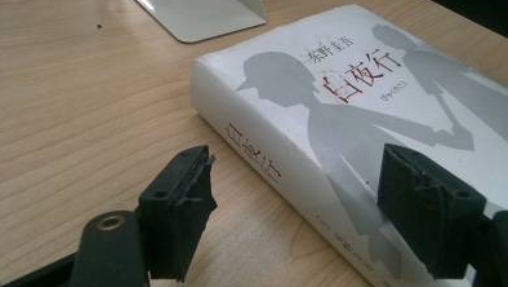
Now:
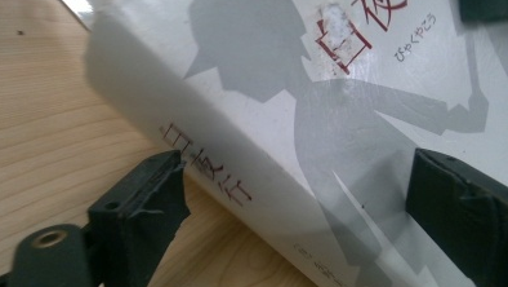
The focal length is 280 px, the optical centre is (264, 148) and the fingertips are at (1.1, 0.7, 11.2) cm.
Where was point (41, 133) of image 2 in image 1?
[123, 112]
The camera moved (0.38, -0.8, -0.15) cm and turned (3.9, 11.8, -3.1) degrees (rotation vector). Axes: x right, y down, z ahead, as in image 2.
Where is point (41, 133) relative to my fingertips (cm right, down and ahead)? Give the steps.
In image 1: (123, 112)
Lens distortion: small
Without the rotation = (123, 112) rotated by (-3.9, -11.8, 3.1) degrees = (45, 117)
Parallax in y = 117 - 133 = -16 px
Pixels from centre = 117 - 148 = -31 px
Depth = (focal length * move down - pixels from centre * move ahead) / parallax = (280 * (-0.8) - (-31) * (-0.15)) / (-16) = (-224 - 4.65) / (-16) = -228.65 / (-16) = 14.3 cm
Right of the camera = (x - centre x) * depth / focal length = (41 - 264) * 14.3 / 280 = -11.4 cm
Down from the camera = (y - centre y) * depth / focal length = (133 - 148) * 14.3 / 280 = -0.8 cm
Offset = (right, down, depth) - fingertips = (-11.4, -0.8, 14.3) - (1.1, 0.7, 11.2) = (-12.5, -1.5, 3.1) cm
Between the fingers? no
